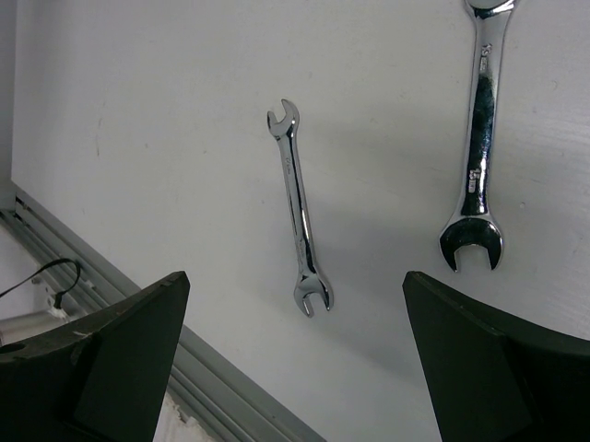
**Question:** A gripper sweeps horizontally across the image from the right edge to the left edge. Which does it pass first, the small wrench seen at (x=297, y=207) or the larger wrench seen at (x=478, y=138)?
**Answer:** The larger wrench.

**Question:** Someone behind the camera has a finger on the small wrench seen at (x=297, y=207). Should I tell them to slide it left or right to reach the larger wrench seen at (x=478, y=138)?
**Answer:** Right.

**Question:** A scan reads the image's pixels row by row starting from the bottom. Which does it reach first, the small wrench seen at (x=297, y=207) or the larger wrench seen at (x=478, y=138)?
**Answer:** The small wrench.

**Question:** Moving your eyes upward from the bottom of the picture, which do you hit first: the larger wrench seen at (x=478, y=138) or the small wrench seen at (x=297, y=207)?
**Answer:** The small wrench.

